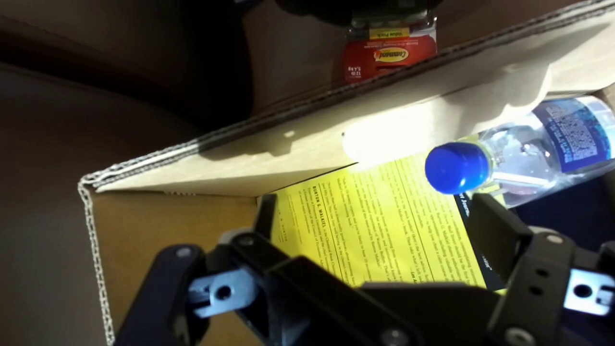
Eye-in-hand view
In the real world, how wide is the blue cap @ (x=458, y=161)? about 34 mm
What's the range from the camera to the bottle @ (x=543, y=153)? about 205 mm
